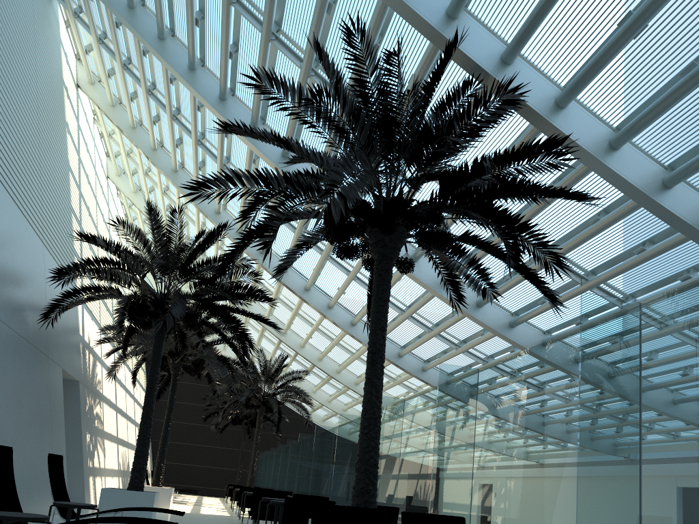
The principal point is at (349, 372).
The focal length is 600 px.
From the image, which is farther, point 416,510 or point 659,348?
point 416,510

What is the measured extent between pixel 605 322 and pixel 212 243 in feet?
35.0

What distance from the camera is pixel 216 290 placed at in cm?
1197

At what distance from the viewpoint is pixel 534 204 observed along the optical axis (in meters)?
10.3

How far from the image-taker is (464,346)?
16.9 m

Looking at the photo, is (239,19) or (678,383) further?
(239,19)

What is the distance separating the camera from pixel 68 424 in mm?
15466

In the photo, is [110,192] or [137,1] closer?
[137,1]

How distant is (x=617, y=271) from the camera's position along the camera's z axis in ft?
34.9

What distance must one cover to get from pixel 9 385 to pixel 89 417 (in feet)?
23.4

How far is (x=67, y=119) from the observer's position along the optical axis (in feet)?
55.7

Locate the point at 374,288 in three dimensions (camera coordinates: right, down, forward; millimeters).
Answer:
(326, -1107, 7798)

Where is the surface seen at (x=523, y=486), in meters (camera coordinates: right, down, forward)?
(1.72, 1.12, 5.86)

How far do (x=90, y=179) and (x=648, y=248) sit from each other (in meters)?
17.9

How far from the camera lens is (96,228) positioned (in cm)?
2083

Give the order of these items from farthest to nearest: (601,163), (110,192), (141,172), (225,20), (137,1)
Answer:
(110,192), (141,172), (137,1), (225,20), (601,163)

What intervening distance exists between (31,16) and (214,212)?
715cm

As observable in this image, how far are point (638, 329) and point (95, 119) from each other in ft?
75.9

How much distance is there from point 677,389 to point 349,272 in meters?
13.5

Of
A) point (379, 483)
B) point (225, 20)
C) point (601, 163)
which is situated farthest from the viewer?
point (225, 20)

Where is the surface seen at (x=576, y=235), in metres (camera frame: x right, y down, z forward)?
(3.98, -2.40, 10.44)

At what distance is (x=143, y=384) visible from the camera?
110ft

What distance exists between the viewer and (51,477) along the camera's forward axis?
8.74 meters
